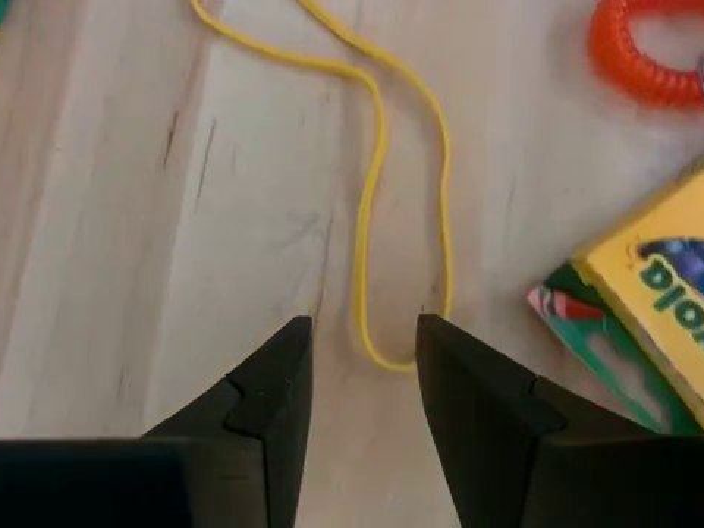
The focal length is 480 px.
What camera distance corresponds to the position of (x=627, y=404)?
127 mm

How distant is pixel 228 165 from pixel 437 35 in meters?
0.08

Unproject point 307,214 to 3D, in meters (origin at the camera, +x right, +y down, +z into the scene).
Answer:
(-0.014, -0.015, 0.143)

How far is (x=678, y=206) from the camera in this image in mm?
134

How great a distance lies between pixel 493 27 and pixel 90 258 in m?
0.14

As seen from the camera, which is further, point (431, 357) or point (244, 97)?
point (244, 97)

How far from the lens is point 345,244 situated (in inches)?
5.58

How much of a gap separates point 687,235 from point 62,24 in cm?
20.0

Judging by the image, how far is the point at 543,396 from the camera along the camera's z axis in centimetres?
7.0

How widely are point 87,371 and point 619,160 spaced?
0.555ft

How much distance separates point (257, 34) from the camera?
152mm

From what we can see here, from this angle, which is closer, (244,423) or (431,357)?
(244,423)

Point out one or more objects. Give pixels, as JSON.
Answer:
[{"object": "red coiled band", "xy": [682, 53]}, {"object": "yellow rubber band", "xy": [377, 345]}]

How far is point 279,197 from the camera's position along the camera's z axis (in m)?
0.14

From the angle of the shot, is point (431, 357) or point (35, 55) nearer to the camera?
point (431, 357)

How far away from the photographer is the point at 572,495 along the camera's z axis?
52 millimetres

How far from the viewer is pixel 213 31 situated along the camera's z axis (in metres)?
0.15

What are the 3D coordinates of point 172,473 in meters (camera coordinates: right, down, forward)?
(-0.014, 0.016, 0.035)
